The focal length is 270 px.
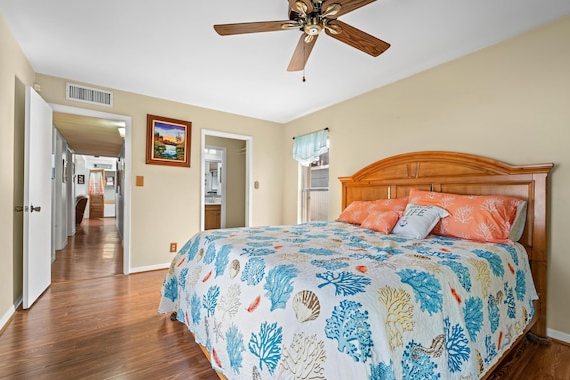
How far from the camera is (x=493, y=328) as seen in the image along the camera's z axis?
1362 millimetres

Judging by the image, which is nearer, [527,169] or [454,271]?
[454,271]

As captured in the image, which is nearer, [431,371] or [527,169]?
[431,371]

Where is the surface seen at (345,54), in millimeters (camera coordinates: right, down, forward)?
(589, -1306, 2598)

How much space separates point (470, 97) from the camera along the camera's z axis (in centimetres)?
244

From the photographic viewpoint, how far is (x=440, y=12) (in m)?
1.95

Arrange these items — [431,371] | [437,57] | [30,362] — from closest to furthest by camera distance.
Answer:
[431,371] < [30,362] < [437,57]

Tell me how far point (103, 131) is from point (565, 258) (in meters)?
6.50

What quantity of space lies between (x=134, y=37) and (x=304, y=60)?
4.92 ft

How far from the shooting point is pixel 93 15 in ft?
7.02

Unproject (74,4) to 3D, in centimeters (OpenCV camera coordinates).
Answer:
(-151, -134, 203)

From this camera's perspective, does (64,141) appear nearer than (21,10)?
No

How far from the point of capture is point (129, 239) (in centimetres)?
364

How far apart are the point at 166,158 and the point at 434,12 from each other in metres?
3.50

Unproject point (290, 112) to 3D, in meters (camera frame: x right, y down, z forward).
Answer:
(0.10, -1.27, 4.45)

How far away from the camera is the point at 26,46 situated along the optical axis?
263 centimetres

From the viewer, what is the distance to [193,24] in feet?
7.24

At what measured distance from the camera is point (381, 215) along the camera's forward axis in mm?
2439

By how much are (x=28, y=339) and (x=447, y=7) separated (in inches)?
149

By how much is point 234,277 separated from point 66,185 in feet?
20.7

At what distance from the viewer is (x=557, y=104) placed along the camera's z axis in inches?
76.4

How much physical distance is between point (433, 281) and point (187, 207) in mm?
3627

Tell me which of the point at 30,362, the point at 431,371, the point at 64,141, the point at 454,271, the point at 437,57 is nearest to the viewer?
the point at 431,371
